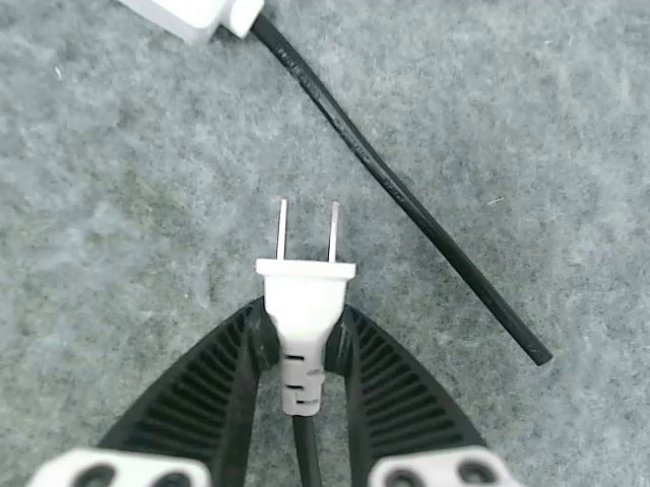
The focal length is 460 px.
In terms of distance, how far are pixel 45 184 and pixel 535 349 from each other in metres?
0.157

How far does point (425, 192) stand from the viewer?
147 mm

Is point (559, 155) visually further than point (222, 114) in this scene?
Yes

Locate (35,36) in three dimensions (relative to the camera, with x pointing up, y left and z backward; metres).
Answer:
(0.053, 0.076, -0.116)

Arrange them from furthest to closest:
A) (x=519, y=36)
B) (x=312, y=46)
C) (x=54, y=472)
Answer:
(x=519, y=36), (x=312, y=46), (x=54, y=472)

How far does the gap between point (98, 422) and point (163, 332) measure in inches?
1.10

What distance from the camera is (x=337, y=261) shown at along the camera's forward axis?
0.140 meters

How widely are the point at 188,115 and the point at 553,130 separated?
0.122 m

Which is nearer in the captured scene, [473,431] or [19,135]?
[473,431]

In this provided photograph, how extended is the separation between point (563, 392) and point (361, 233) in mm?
94

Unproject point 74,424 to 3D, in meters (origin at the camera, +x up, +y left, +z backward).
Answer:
(-0.047, 0.068, -0.119)

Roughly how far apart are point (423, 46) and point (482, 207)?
0.056 m

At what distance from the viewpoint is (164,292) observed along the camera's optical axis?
12.5cm

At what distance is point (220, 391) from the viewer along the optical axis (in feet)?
0.306

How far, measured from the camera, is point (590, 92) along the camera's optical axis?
165 mm

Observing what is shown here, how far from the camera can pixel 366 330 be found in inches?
4.51

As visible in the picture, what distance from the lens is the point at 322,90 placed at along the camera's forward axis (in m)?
0.137

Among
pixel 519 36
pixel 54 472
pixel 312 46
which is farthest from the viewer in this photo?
pixel 519 36

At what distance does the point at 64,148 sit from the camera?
0.118 meters

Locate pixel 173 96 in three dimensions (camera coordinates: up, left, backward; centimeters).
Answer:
(4.0, 4.4, -12.5)

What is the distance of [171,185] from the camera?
126 millimetres

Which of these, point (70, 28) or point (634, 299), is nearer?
point (70, 28)
